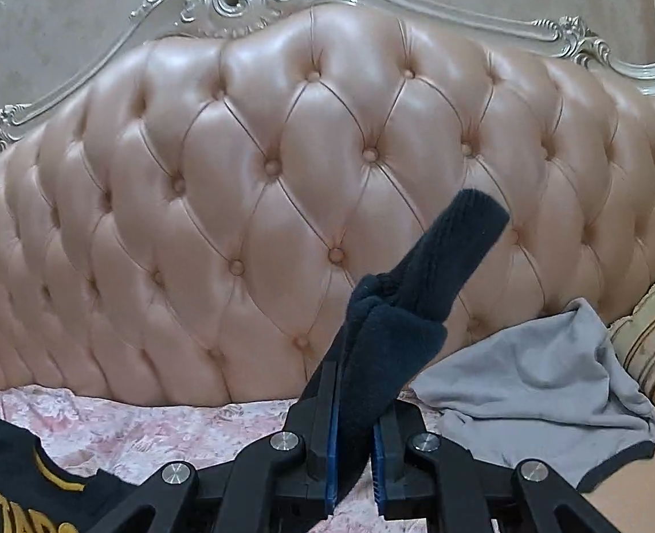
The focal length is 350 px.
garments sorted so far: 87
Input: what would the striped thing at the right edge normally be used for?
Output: It looks like a pillow or cushion, normally used for resting your head or leaning on.
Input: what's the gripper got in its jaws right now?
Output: It's holding a dark, bunched-up piece of knit fabric that looks like a sock.
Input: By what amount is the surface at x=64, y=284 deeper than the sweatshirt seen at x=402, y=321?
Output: 15.6 inches
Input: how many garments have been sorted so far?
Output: 87 garments
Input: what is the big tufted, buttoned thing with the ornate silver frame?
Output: It's a padded headboard of a bed.
